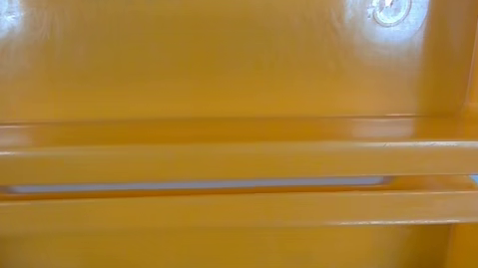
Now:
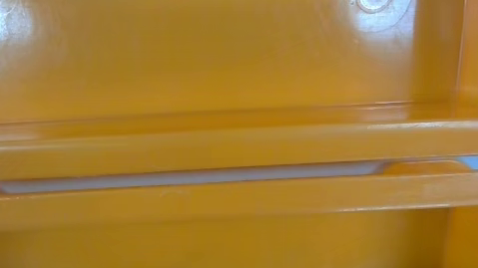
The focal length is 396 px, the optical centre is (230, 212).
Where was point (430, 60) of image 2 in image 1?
[441, 75]
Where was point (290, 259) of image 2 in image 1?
[296, 264]
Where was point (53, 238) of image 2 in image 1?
[63, 238]
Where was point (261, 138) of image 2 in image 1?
[281, 154]
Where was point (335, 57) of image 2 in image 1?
[349, 69]
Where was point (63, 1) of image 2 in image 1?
[81, 3]
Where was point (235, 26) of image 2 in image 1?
[252, 35]
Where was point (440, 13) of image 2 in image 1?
[453, 29]
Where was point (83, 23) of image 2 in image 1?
[100, 26]
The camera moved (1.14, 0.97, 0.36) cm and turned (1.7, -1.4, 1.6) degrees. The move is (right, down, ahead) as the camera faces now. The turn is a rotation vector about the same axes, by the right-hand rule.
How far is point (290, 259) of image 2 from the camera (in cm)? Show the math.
In image 1: (296, 264)
Lens distortion: small
With the camera's turn undone = (296, 264) rotated by (-1.7, 1.4, -1.6) degrees = (308, 274)
Disparity in x = 308 − 290 = 18 px
Pixels from centre = 308 − 230 = 78 px
Depth = (focal length × move right − pixels from centre × move ahead) ÷ disparity = (396 × 1.14 − 78 × 0.36) ÷ 18 = (451.44 − 28.08) ÷ 18 = 423.36 ÷ 18 = 23.5 cm
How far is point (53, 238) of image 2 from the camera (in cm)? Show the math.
In image 1: (63, 238)
Lens distortion: small
With the camera's turn undone = (63, 238) rotated by (-1.7, 1.4, -1.6) degrees = (75, 254)
Disparity in x = 75 − 53 = 22 px
Pixels from centre = 75 − 230 = -155 px
Depth = (focal length × move right − pixels from centre × move ahead) ÷ disparity = (396 × 1.14 − (-155) × 0.36) ÷ 22 = (451.44 − (-55.8)) ÷ 22 = 507.24 ÷ 22 = 23.1 cm
